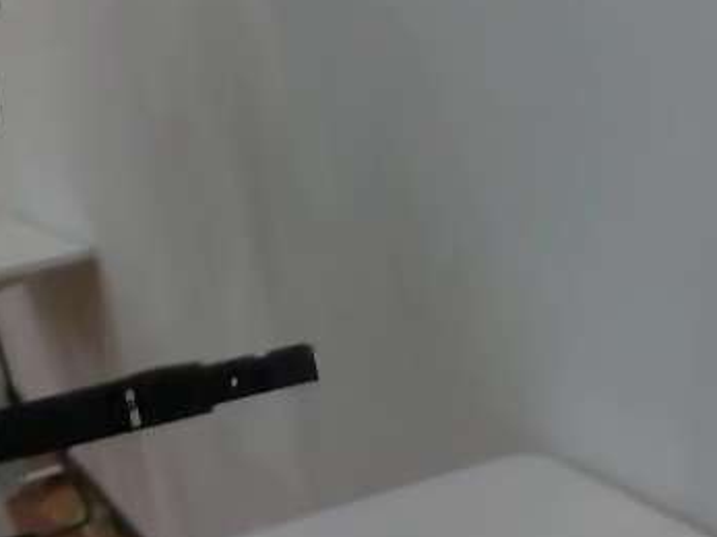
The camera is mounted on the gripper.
Which has the larger depth value, pixel (594, 67) or pixel (114, 259)?
Pixel (114, 259).
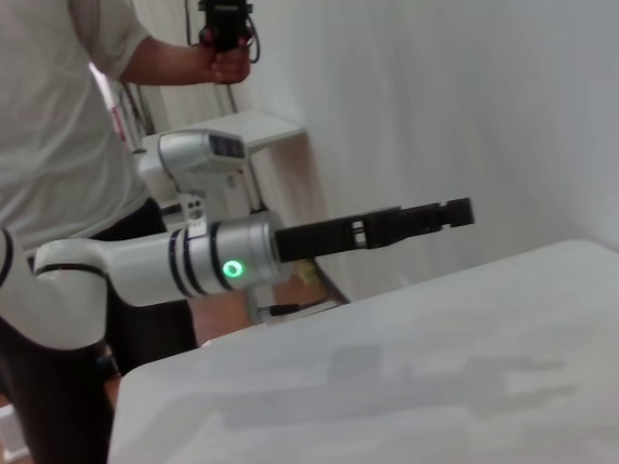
Which has the larger depth value, the white shirt at (53, 94) or pixel (404, 249)?
Pixel (404, 249).
